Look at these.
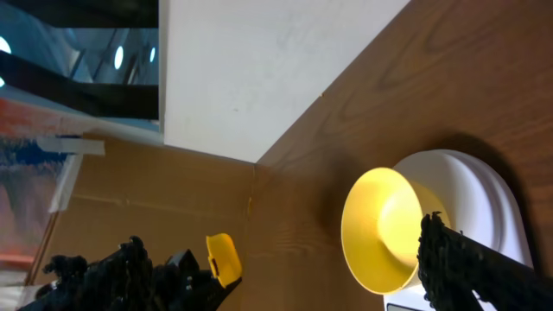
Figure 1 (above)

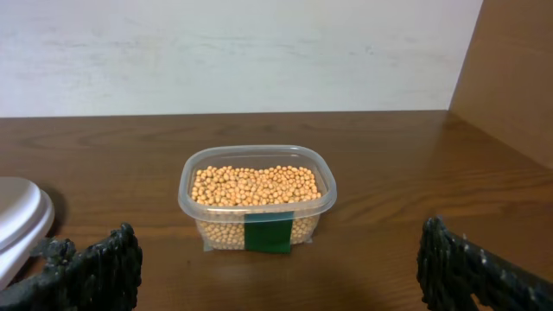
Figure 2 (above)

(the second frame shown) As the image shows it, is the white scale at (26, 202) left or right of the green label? left
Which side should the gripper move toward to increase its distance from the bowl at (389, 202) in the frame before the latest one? left
